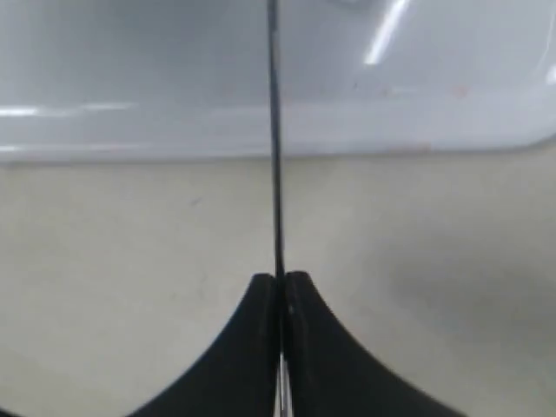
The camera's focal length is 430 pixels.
I want to know how far the surface at (x=385, y=317) is from the camera. No need to be exact.
8 inches
Depth to the surface at (x=122, y=163), please. No need to be exact.
7 inches
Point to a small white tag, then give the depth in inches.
I don't see the small white tag anywhere in the frame.
From this vantage point, how far off is the skewer near (x=274, y=131)? No need to be exact.
6 inches
